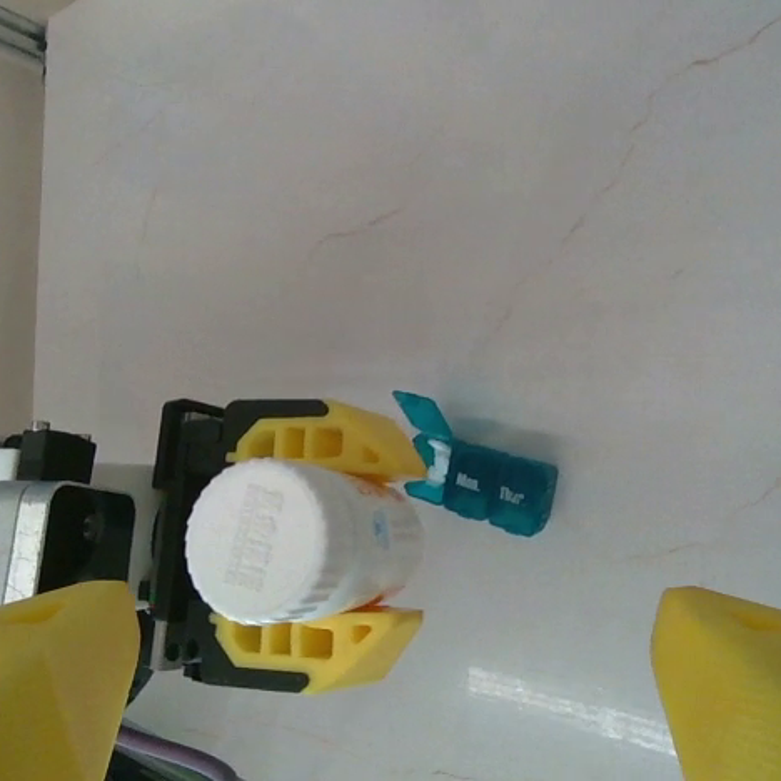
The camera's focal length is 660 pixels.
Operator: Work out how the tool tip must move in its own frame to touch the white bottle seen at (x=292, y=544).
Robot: 2.4 centimetres left / 3.4 centimetres down / 5.4 centimetres forward
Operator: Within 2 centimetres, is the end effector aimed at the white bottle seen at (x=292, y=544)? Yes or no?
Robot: no
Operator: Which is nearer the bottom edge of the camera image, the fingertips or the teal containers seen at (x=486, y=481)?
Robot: the fingertips
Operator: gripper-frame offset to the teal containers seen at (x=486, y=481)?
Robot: 5.2 centimetres right / 14.1 centimetres down / 23.2 centimetres forward
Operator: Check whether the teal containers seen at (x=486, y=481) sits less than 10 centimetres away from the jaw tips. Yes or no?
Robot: no
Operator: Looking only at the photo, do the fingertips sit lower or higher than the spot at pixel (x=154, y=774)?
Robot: higher
